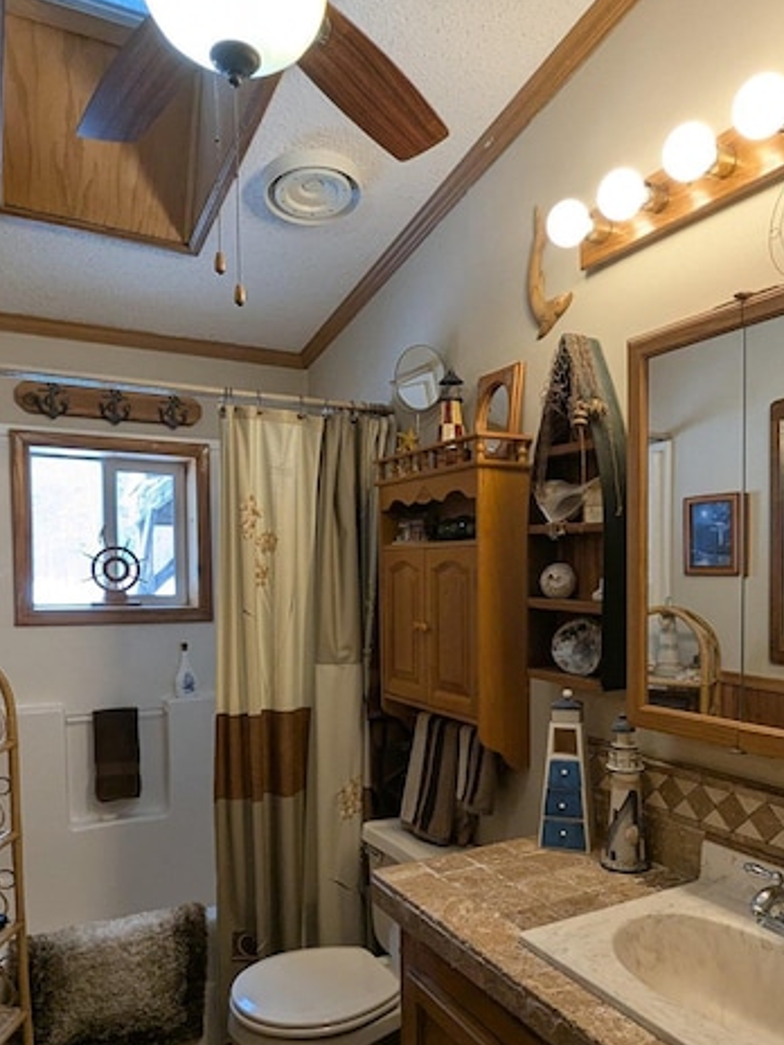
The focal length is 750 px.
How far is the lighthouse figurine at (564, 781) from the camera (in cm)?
164.2
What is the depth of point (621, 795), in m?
1.514
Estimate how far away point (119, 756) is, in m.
2.895
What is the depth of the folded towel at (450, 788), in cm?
200.8
